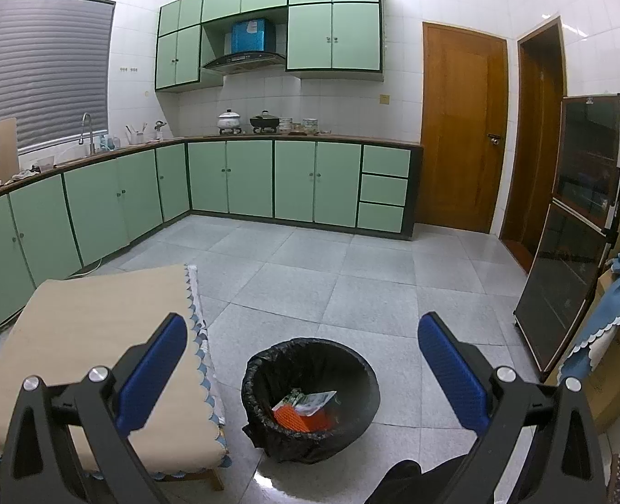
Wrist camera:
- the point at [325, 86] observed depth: 2330mm.
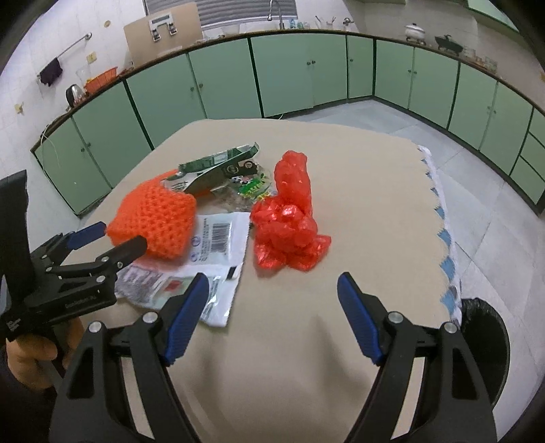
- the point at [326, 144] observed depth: 315mm.
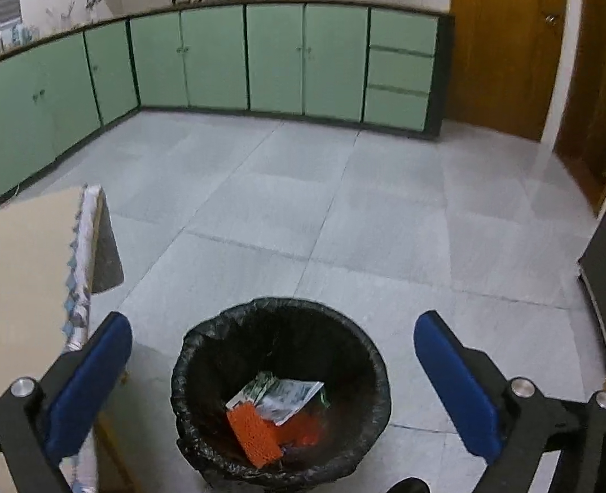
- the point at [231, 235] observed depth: 1235mm.
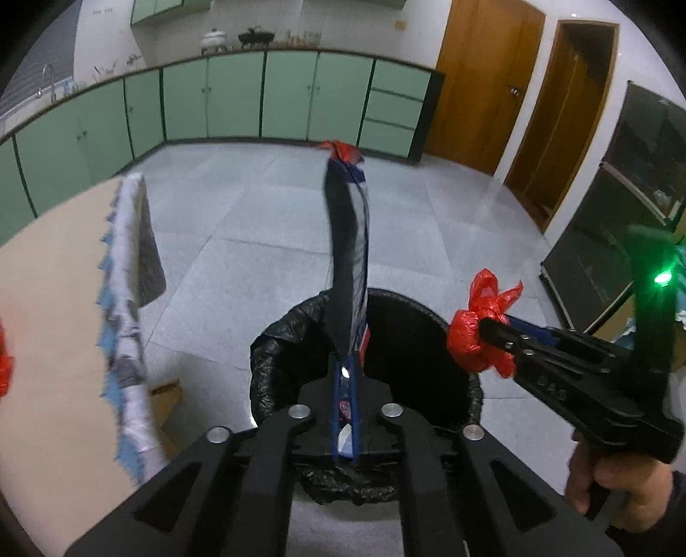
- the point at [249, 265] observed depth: 867mm.
